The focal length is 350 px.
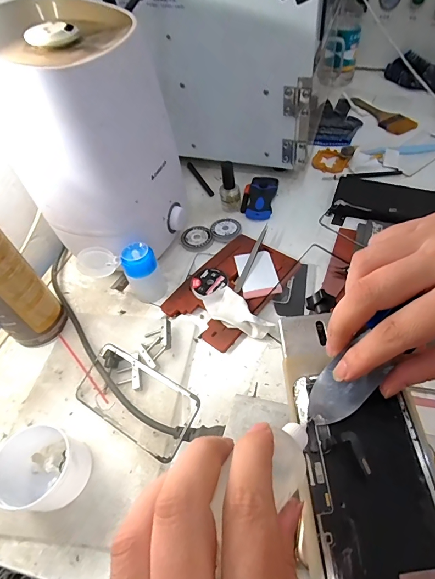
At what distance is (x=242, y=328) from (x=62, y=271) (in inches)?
11.06

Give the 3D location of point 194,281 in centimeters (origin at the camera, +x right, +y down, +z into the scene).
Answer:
(-2.7, -1.1, 46.9)

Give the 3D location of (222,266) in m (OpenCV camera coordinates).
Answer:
(0.010, -0.032, 0.491)

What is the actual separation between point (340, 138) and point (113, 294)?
511mm

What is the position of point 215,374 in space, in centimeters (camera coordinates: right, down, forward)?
(-0.1, 9.8, 40.5)

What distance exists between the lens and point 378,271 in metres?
0.181

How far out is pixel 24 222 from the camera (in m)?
0.501

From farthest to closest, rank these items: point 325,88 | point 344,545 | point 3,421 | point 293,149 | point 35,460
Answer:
1. point 325,88
2. point 293,149
3. point 3,421
4. point 35,460
5. point 344,545

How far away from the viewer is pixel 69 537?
321mm

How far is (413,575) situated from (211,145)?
1.999 feet

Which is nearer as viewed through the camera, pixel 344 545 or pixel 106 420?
pixel 344 545

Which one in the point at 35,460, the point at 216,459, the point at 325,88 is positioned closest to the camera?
the point at 216,459

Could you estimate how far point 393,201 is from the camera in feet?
1.684

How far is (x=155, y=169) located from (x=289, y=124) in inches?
9.13

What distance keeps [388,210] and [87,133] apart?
397 mm

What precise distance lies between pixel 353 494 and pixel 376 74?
0.978 meters

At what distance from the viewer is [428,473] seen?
18.0cm

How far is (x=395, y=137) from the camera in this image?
26.39 inches

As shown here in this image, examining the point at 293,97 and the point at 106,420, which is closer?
the point at 106,420

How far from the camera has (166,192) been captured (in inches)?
18.80

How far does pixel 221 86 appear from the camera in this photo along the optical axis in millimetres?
534

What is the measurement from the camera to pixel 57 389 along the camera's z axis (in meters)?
0.411

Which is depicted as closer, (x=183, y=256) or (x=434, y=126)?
(x=183, y=256)
